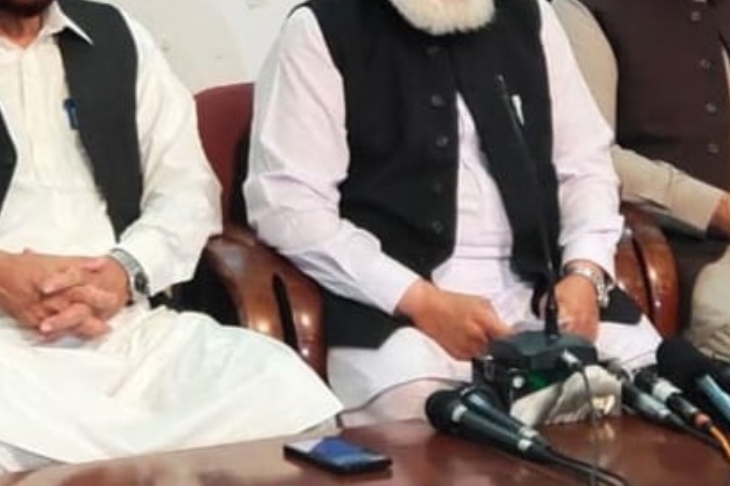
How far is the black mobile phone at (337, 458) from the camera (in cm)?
228.7
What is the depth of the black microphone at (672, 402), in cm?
246.3
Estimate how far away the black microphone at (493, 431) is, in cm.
237.7
